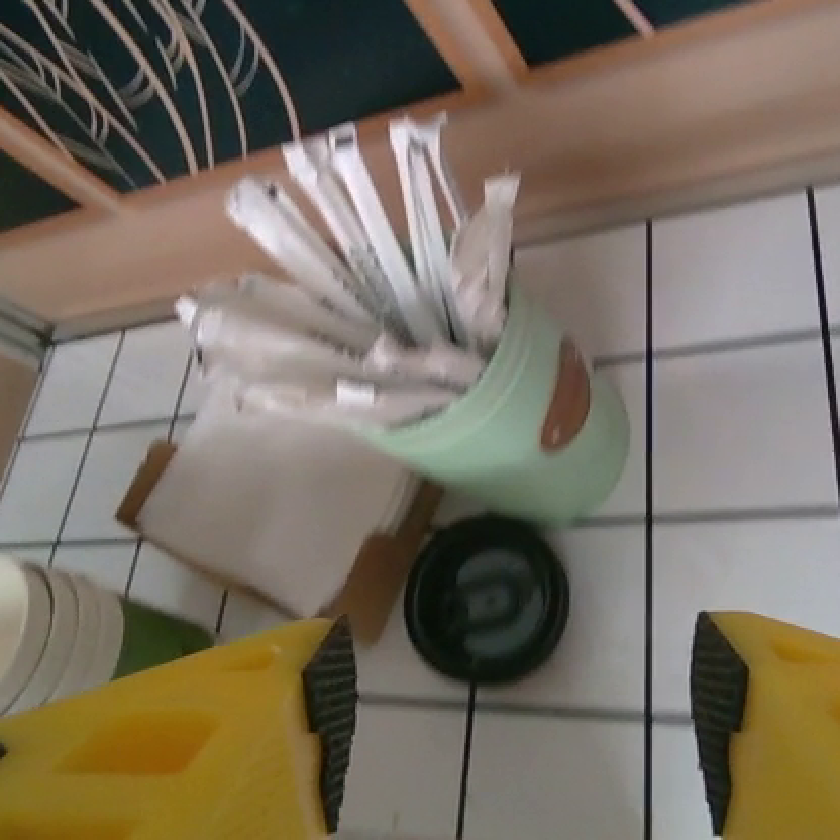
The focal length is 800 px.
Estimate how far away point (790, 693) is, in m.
0.069
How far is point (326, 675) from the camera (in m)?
0.082
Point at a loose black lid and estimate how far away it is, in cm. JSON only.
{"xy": [485, 598], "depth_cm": 44.0}
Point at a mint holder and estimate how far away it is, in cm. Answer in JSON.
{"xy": [515, 427], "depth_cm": 36.4}
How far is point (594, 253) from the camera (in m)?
0.532
